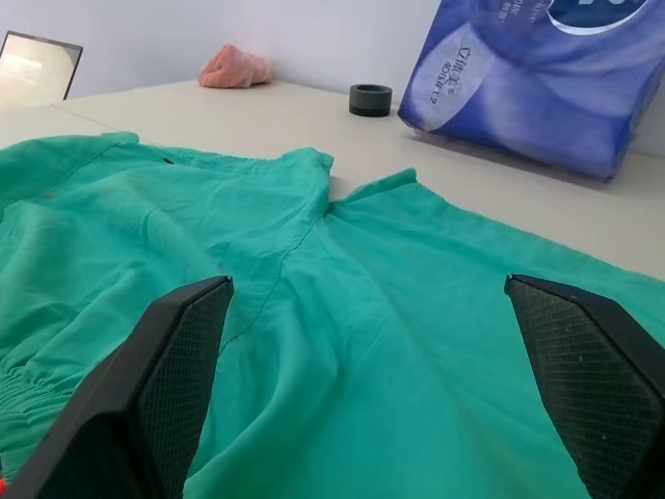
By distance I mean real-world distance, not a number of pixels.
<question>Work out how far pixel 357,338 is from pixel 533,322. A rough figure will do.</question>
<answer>distance from pixel 357,338 to pixel 533,322 is roughly 4 inches</answer>
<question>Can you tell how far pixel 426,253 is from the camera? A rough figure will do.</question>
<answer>The depth of pixel 426,253 is 11 inches.</answer>
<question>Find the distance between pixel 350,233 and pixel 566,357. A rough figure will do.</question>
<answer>The distance separating pixel 350,233 and pixel 566,357 is roughly 9 inches.</answer>
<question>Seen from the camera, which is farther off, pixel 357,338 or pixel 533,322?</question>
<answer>Ranking pixel 357,338 and pixel 533,322 by depth, the farther comes out as pixel 357,338.</answer>
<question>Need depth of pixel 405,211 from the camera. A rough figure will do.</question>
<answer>Measured from the camera, pixel 405,211 is 13 inches away.</answer>
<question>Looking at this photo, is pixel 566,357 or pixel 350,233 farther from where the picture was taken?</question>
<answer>Seen from the camera, of pixel 566,357 and pixel 350,233 the further one is pixel 350,233.</answer>
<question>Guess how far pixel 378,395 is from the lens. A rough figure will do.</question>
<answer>From the viewpoint of this photo, pixel 378,395 is 6 inches away.</answer>
